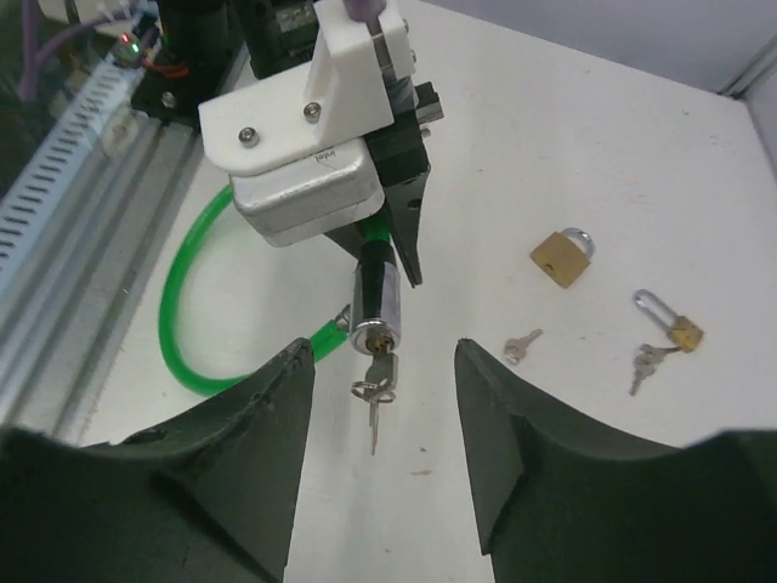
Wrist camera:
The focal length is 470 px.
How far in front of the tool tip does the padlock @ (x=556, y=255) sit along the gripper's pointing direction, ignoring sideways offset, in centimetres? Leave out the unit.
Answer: 23.9
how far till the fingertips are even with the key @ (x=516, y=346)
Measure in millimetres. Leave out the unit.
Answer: 148
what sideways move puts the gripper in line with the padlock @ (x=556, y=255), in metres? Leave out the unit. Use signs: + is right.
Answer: 0.162
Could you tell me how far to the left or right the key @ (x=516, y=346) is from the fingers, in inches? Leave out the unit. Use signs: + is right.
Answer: 4.4
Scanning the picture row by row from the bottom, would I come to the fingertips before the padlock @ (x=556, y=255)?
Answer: yes
